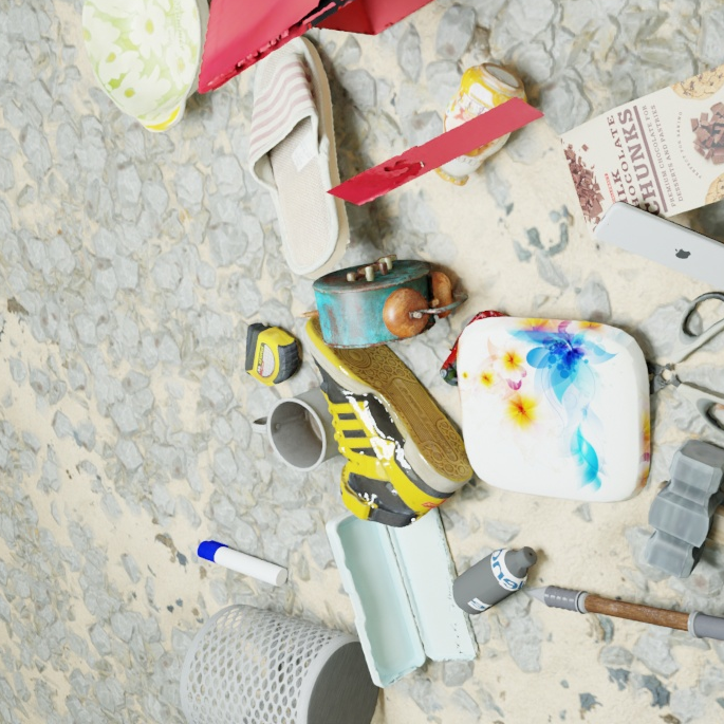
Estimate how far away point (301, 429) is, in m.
1.049
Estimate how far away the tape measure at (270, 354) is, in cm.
110.9
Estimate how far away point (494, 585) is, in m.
0.980
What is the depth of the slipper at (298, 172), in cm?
96.2
